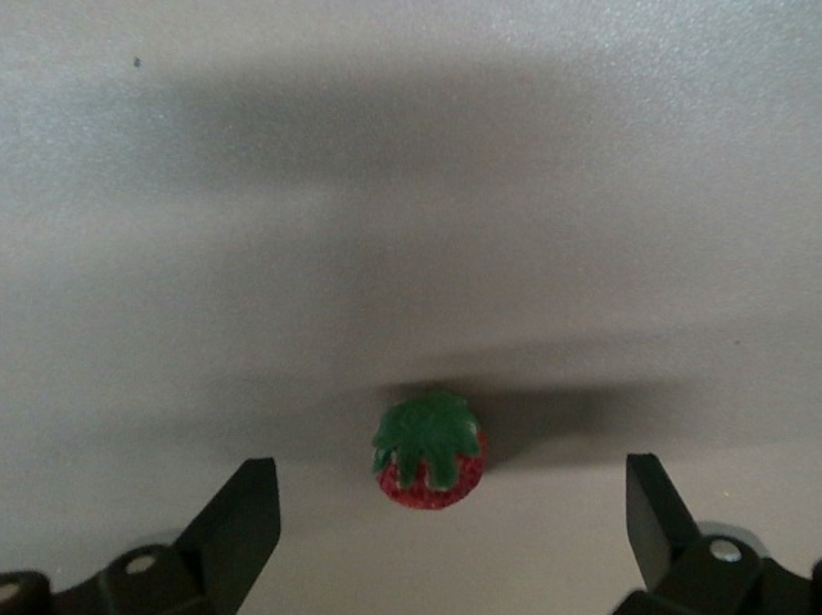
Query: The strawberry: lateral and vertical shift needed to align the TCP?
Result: 6 mm left; 5 mm up
